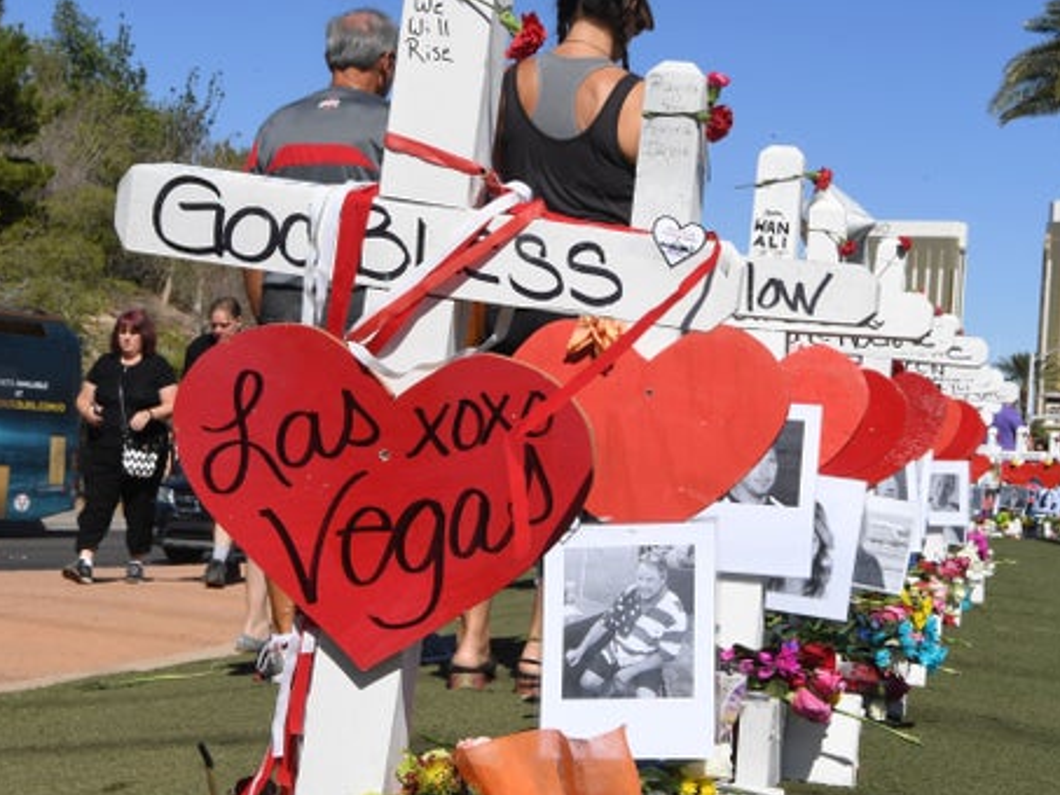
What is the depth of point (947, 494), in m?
9.781
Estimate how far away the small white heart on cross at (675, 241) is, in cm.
293.9
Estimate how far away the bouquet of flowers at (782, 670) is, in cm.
453.1
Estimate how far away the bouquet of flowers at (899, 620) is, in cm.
560.5
